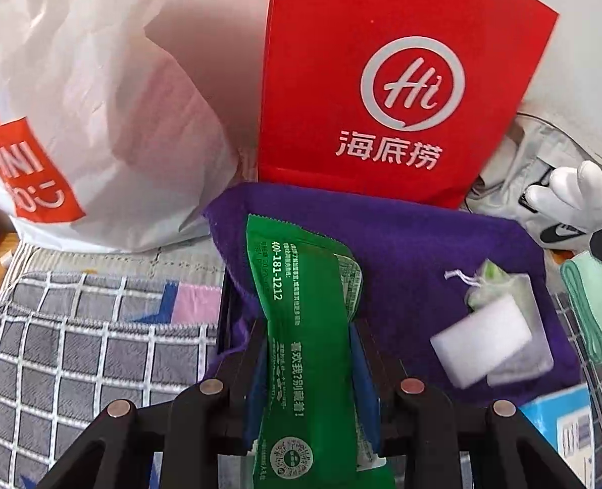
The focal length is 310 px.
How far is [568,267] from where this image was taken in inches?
13.48

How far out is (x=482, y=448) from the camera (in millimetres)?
58

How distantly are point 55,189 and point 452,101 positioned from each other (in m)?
0.298

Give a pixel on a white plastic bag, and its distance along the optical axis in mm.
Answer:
[78,101], 114 mm

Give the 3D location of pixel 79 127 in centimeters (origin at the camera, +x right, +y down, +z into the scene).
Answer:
(-11.6, -6.1, 12.3)

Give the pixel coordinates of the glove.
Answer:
[578,192]

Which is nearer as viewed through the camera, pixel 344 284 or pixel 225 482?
pixel 344 284

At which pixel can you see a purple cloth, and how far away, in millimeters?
(416, 242), 304 millimeters

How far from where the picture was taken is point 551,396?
167 mm

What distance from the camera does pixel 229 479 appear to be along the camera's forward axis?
0.535ft

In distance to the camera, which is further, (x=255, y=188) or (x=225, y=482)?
(x=255, y=188)

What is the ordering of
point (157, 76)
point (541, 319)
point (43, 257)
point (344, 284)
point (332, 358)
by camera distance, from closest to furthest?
point (332, 358) → point (344, 284) → point (157, 76) → point (43, 257) → point (541, 319)

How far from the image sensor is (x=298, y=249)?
132 mm

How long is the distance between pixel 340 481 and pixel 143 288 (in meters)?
0.217

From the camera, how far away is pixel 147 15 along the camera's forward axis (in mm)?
120

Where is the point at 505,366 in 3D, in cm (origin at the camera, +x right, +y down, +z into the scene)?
(18.8, 11.2, 22.6)

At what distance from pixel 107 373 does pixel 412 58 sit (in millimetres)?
329

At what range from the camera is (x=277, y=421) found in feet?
0.309

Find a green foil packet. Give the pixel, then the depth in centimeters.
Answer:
(305,328), 11.4 centimeters

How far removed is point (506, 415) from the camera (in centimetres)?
5.9

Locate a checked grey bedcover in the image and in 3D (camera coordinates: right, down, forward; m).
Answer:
(78,353), at (-0.182, 0.087, 0.194)

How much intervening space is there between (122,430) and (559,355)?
357 mm

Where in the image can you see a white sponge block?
[482,343]
